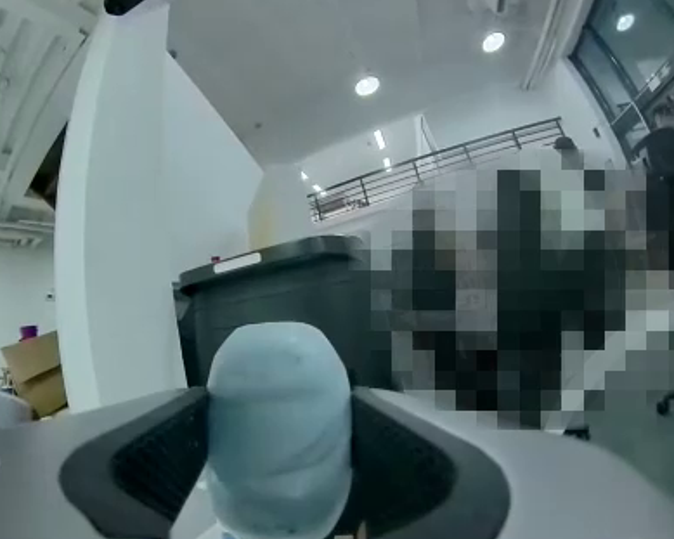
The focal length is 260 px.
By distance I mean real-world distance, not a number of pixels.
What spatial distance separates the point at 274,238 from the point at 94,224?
1.27 m

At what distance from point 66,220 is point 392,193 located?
5662mm

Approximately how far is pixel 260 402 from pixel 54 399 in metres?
1.84

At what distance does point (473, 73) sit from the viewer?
15.060ft

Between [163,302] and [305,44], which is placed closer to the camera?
[163,302]

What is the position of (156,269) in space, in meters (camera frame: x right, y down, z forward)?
(-0.447, 0.003, 0.554)

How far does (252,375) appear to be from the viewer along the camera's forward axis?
0.308 feet

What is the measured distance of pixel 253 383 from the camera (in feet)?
0.30

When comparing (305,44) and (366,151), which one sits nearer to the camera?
(305,44)

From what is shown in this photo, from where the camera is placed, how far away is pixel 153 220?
56.4 cm

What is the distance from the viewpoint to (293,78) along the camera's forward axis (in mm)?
4316

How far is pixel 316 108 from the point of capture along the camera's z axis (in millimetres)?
5121

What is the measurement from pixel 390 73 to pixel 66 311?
5.99m

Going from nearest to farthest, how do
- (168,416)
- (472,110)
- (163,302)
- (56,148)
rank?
(168,416) < (163,302) < (56,148) < (472,110)

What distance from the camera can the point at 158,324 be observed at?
52.7 cm

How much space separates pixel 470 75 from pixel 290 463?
22.333ft

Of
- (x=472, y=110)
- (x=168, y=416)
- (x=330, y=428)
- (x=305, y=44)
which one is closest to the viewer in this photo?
(x=168, y=416)

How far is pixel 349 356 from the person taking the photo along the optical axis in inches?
22.62

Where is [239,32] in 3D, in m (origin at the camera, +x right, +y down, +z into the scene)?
(-1.401, -3.948, 3.171)

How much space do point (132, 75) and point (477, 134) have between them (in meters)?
6.12

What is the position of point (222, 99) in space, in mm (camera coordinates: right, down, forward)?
(-2206, -3515, 4392)

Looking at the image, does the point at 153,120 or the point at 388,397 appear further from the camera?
the point at 153,120

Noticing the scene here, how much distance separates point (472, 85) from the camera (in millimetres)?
4875
